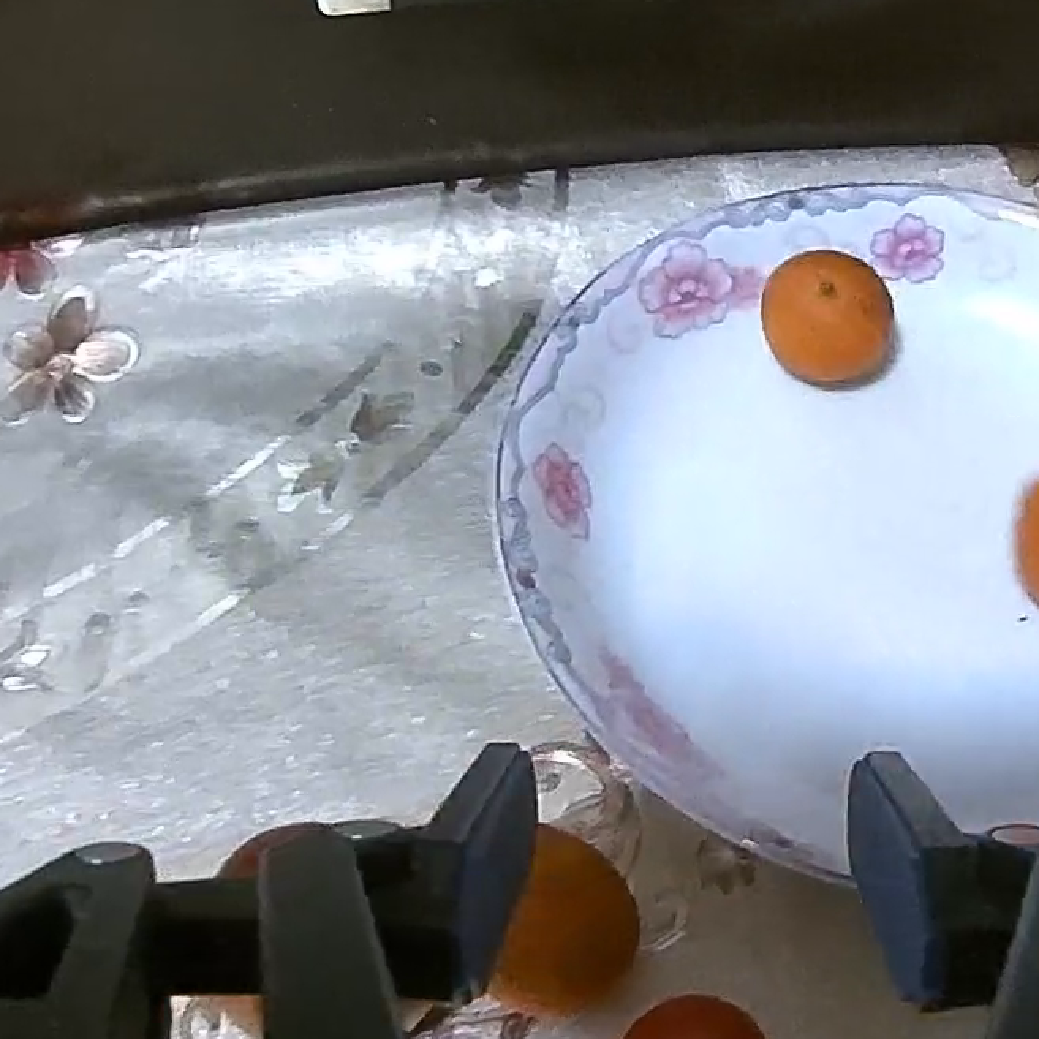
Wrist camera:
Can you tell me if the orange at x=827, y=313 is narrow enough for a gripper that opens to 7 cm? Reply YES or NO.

YES

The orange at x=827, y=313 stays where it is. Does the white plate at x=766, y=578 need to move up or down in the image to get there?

Up

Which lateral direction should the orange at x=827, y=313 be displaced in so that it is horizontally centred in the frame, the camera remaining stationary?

Left

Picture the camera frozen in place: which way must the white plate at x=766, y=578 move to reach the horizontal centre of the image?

Left

